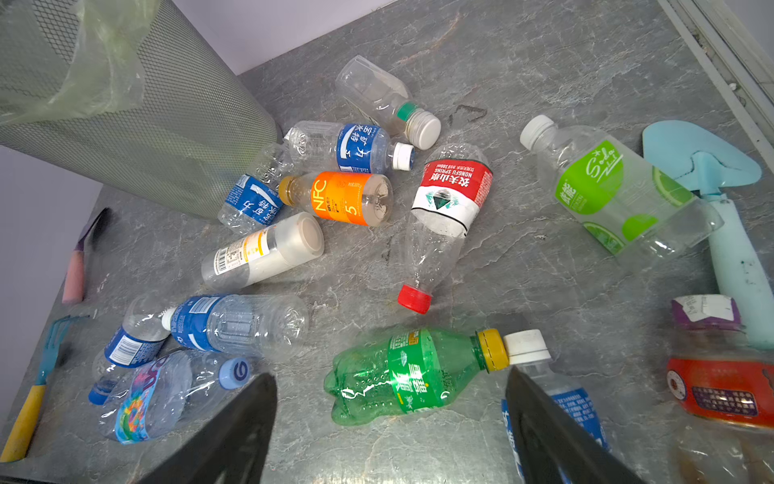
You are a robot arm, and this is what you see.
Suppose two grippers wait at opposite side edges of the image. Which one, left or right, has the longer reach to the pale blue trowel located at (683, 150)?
Left
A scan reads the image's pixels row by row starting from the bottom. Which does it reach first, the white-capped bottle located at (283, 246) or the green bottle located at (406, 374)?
The green bottle
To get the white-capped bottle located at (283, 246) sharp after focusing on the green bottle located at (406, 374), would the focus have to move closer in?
No
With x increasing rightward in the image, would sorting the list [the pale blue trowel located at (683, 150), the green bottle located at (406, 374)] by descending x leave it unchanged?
Yes
